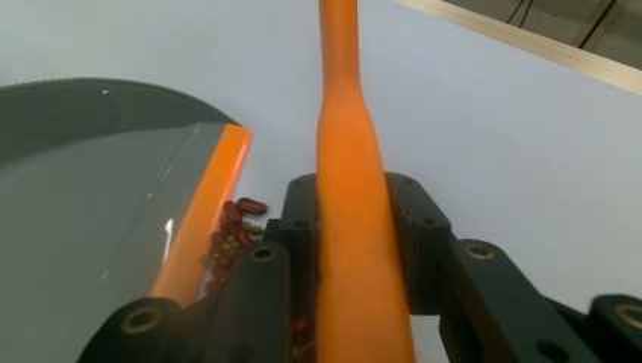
Prompt: For this image, is the handle near (349, 198) less than 70 millimetres away from the camera?
Response: No.

Prompt: distance from the point at (252, 236) to the handle near (349, 198)?
Response: Around 81 millimetres, point to point.

Prompt: Tell me if the point at (394, 77) is beyond 400 millimetres from the camera.
Response: No.

Prompt: Measure the point at (314, 309) to the point at (591, 139), straight line.
Response: Best guess: 244 millimetres.

